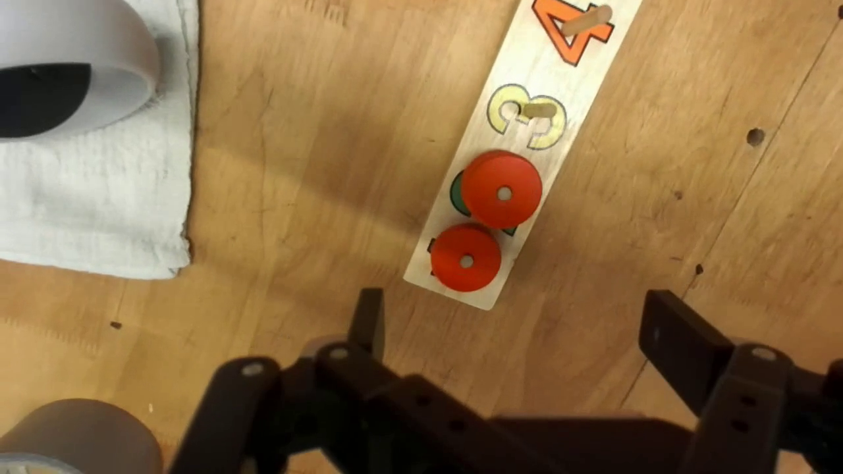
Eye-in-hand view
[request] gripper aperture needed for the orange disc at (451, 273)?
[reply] 3.6 cm
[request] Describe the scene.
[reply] A pale wooden board with printed numbers and pegs lies on a worn wooden surface, with red discs on two of its pegs. A white cloth with a rounded, pale object on it is at the upper left, and part of a grey round object shows at the lower left. Black gripper fingers reach in from the bottom of the view.
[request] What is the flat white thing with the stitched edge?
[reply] It's a piece of white cloth lying on the wooden surface.
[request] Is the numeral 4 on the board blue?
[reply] No, the 4 is orange with a dark outline.
